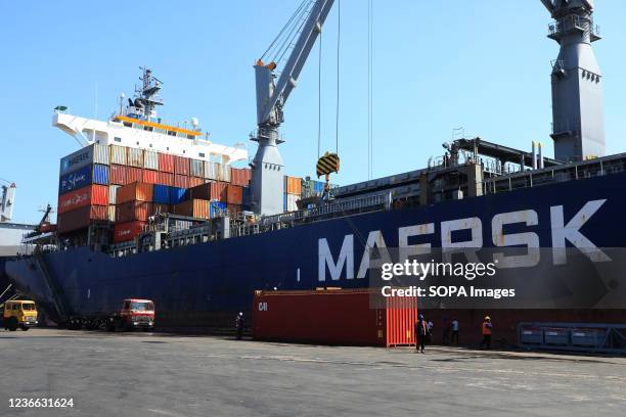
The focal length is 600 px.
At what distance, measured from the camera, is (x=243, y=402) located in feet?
34.0

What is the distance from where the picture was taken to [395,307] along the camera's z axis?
26.4 meters

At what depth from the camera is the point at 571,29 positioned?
29891 millimetres

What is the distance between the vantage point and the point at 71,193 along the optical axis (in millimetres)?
52875

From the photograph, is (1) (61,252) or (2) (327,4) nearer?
(2) (327,4)

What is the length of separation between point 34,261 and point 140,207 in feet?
64.5

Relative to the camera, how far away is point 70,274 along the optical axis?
2248 inches

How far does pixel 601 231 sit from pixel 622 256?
116cm

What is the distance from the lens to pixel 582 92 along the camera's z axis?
29.7m

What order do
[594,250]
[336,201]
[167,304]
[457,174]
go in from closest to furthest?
[594,250]
[457,174]
[336,201]
[167,304]

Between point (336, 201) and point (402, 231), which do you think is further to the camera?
point (336, 201)

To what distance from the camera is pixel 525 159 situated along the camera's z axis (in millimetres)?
35812

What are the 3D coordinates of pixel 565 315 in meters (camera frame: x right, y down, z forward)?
(9.84, 4.17, 23.52)

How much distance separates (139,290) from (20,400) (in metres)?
40.0

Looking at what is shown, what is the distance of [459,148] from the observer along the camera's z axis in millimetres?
30797

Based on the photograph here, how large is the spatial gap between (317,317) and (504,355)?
10.1 metres

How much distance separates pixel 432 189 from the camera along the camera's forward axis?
30.5 meters

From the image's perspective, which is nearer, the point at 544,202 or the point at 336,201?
the point at 544,202

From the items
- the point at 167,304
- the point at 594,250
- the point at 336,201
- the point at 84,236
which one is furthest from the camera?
the point at 84,236

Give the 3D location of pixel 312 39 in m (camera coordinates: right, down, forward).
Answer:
(-0.04, -11.99, 42.69)

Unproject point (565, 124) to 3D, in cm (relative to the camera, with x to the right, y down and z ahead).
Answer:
(1260, -422, 3011)

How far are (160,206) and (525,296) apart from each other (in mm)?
32296

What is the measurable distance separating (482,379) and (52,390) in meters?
9.25
